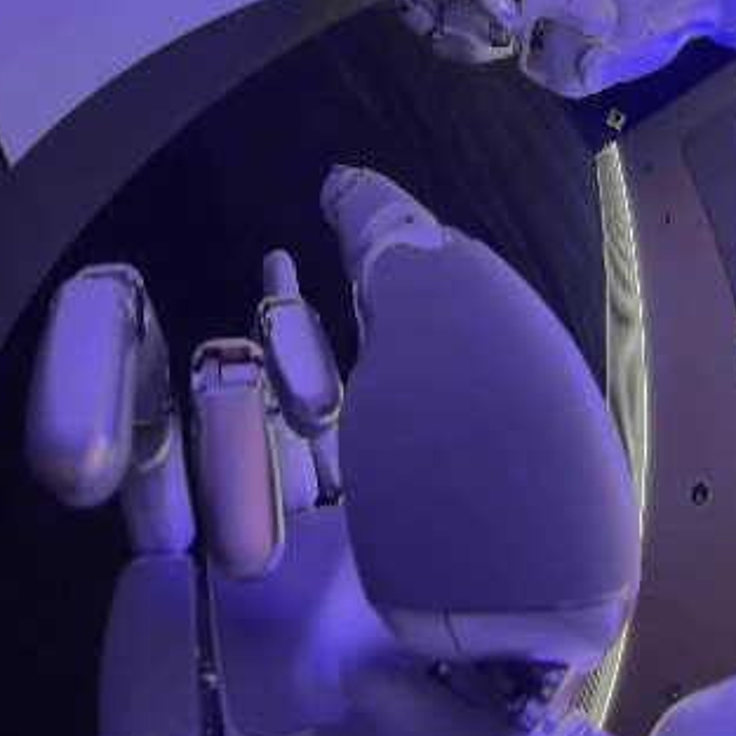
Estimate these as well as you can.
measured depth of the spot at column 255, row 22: 22.1 cm
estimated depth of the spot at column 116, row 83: 13.5 cm
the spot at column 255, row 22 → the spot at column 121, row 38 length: 16.3 cm
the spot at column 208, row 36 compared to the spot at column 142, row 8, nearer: the spot at column 142, row 8
